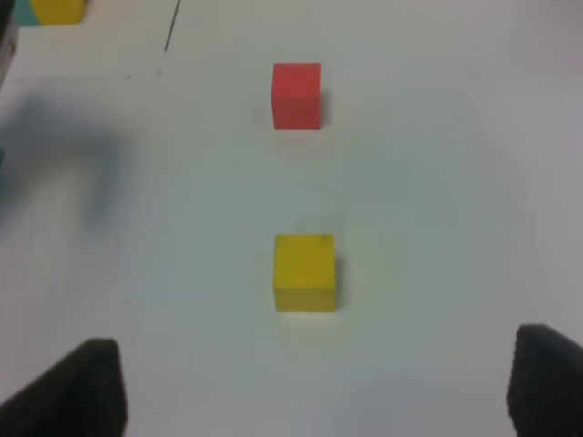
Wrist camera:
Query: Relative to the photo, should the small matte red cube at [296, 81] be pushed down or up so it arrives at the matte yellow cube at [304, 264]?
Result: down
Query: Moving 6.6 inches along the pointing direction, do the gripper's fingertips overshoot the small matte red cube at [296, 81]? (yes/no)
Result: No.
